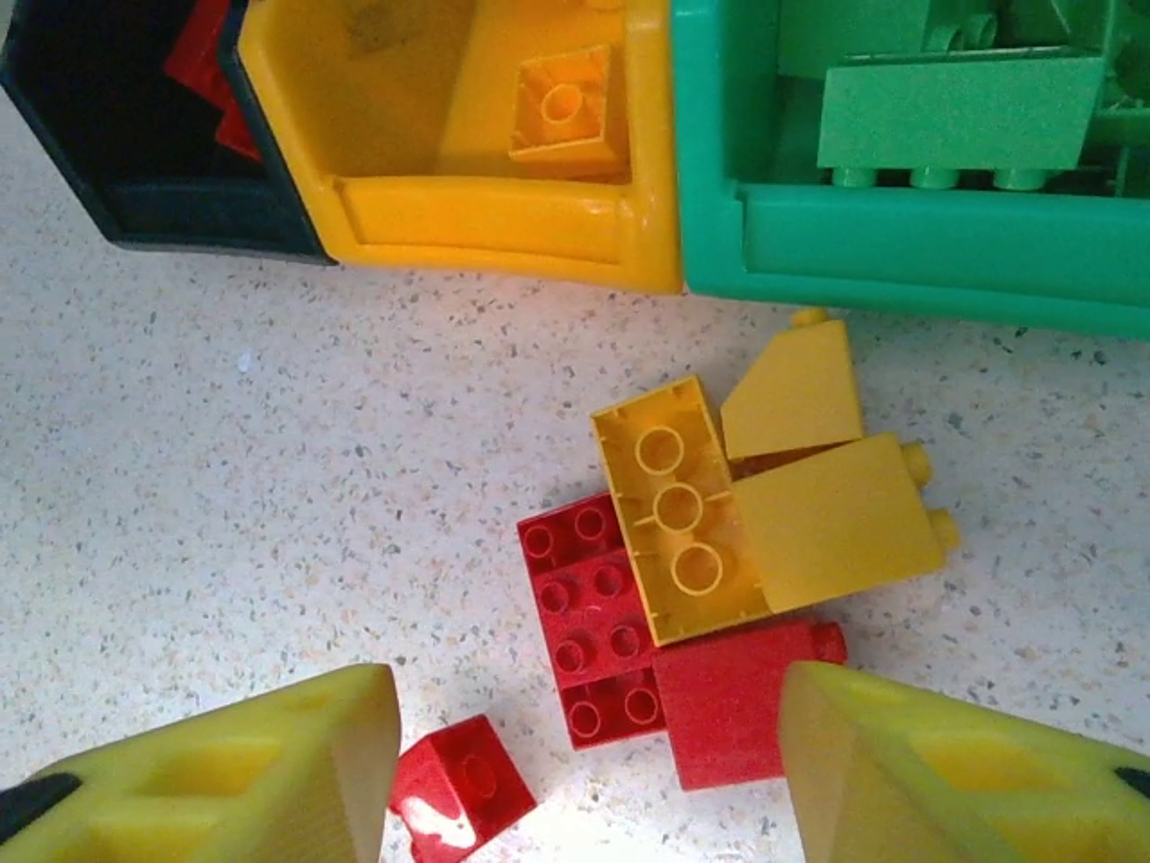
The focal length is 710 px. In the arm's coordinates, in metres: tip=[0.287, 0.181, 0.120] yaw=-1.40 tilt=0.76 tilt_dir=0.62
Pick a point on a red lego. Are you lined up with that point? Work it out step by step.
Red lego: at (460, 791)
Where the gripper would land if lowered straight down: (715, 651)
Gap right in the image ≈ -0.072 m
Gap up in the image ≈ -0.038 m
Image right, in the arm's axes = (cos(yaw), sin(yaw)) = (cos(-1.40), sin(-1.40)) = (0.170, -0.985)
Image up, in the arm's axes = (-sin(yaw), cos(yaw)) = (0.985, 0.170)
Move = gap right * image right + gap up * image up = -0.072 * (0.170, -0.985) + (-0.038) * (0.985, 0.170) = (-0.050, 0.064) m
Target = tip + move = (0.287, 0.181) + (-0.050, 0.064) = (0.237, 0.245) m
Distance to move = sqrt((-0.050)^2 + 0.064^2) = 0.081 m
Lined up (within 0.02 m)? 0.081 >= 0.02, so no
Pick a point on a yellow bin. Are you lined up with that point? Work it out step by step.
Yellow bin: at (457, 133)
Where the gripper would land if lowered straight down: (715, 651)
Gap right in the image ≈ -0.090 m
Gap up in the image ≈ 0.175 m
Image right, in the arm's axes = (cos(yaw), sin(yaw)) = (cos(-1.40), sin(-1.40)) = (0.170, -0.985)
Image up, in the arm's axes = (-sin(yaw), cos(yaw)) = (0.985, 0.170)
Move = gap right * image right + gap up * image up = -0.090 * (0.170, -0.985) + 0.175 * (0.985, 0.170) = (0.157, 0.118) m
Target = tip + move = (0.287, 0.181) + (0.157, 0.118) = (0.444, 0.299) m
Distance to move = sqrt(0.157^2 + 0.118^2) = 0.196 m
Lined up (within 0.02 m)? 0.196 >= 0.02, so no
